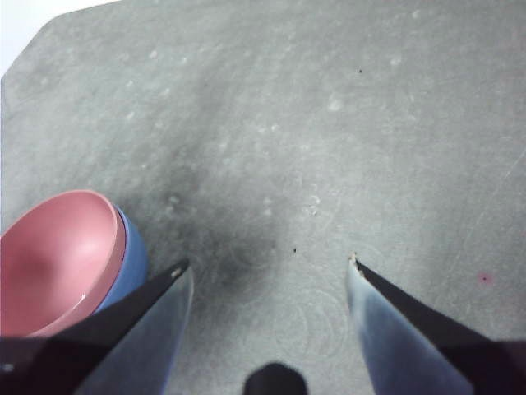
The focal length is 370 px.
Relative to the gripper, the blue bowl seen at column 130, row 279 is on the left.
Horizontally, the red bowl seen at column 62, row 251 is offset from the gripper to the left.
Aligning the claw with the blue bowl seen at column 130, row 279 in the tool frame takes 12.6 cm to the left and 11.9 cm down.
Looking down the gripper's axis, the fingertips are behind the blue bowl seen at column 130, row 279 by 17.2 cm.
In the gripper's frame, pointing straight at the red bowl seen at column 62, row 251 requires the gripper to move down.
